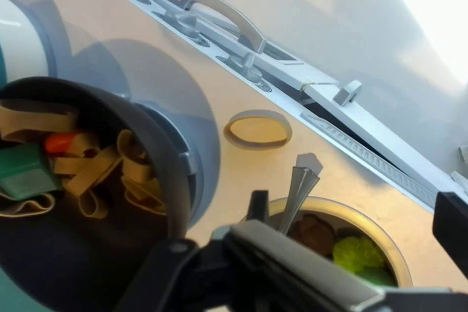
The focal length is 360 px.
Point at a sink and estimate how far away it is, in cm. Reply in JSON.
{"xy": [364, 223], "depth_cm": 28.0}
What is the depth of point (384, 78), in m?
0.680
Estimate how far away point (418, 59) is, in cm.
65.8
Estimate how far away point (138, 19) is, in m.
0.294
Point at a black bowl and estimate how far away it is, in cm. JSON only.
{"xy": [81, 269], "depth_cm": 29.1}
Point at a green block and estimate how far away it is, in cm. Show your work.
Pixel: (23, 170)
Endpoints: (15, 146), (31, 198)
Apparent size = √((31 - 15)² + (198 - 146)²) = 54 px
True size ≈ 4.1 cm
Distance = focal length · true size / apparent size = 360 · 4.1 / 54 = 27.3 cm
